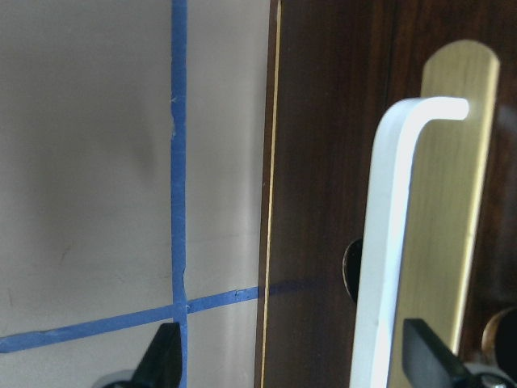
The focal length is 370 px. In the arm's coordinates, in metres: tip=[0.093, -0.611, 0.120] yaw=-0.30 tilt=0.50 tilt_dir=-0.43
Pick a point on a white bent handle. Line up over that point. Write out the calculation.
White bent handle: at (401, 125)
Spot straight below the gripper: (196, 250)
Offset right in the picture ~ 0.023 m
Offset up in the picture ~ 0.086 m
Picture right, in the arm's axes = (cos(yaw), sin(yaw)) = (cos(-0.30), sin(-0.30)) = (0.955, -0.296)
Picture up, in the arm's axes = (-sin(yaw), cos(yaw)) = (0.296, 0.955)
Move = offset right * picture right + offset up * picture up = 0.023 * (0.955, -0.296) + 0.086 * (0.296, 0.955) = (0.047, 0.075) m
Target = tip + move = (0.093, -0.611) + (0.047, 0.075) = (0.140, -0.536) m
Length of the move = sqrt(0.047**2 + 0.075**2) = 0.089 m
Already lined up (within 0.02 m)? 0.089 >= 0.02, so no
